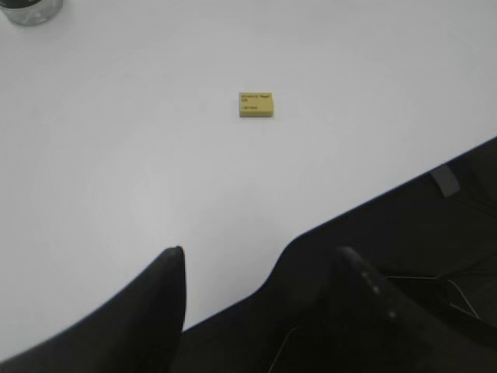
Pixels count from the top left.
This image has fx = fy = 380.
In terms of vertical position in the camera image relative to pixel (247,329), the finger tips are further up.
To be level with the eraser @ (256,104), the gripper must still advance 254 millimeters.
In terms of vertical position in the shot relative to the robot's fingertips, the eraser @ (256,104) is further up.
